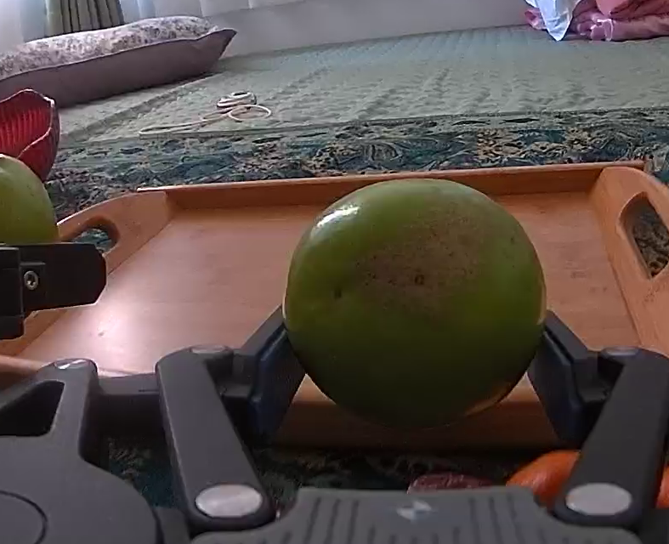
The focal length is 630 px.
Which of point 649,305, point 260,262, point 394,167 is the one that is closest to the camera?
point 649,305

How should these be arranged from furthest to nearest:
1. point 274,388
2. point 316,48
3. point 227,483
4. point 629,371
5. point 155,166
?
point 316,48 > point 155,166 > point 274,388 > point 629,371 > point 227,483

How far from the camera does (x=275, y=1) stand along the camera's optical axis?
170.8cm

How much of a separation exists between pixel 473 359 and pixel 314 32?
1.773 meters

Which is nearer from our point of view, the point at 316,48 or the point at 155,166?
the point at 155,166

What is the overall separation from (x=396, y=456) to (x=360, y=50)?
4.772ft

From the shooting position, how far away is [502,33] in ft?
4.907

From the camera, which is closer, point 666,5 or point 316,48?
point 666,5

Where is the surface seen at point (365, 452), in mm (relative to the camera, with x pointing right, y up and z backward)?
(10, -66, -226)

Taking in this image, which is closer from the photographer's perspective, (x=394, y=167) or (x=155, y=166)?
(x=394, y=167)

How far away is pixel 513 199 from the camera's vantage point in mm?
410

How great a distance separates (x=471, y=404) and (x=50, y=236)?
14.0 cm

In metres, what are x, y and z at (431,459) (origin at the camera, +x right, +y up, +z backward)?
(0.033, -0.067, -0.217)

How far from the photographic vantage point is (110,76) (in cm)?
138.0

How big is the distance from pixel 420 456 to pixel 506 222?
0.129 meters

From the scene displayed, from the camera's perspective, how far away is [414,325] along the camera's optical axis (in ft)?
0.353

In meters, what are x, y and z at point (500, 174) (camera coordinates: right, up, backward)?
(0.112, 0.065, -0.416)

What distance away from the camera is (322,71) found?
1.250 metres

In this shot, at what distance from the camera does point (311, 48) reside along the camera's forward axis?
5.716 ft

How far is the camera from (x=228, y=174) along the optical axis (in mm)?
580

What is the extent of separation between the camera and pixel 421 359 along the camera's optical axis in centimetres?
10.8

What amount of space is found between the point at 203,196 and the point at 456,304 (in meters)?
0.394

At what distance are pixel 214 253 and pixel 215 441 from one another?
332 millimetres
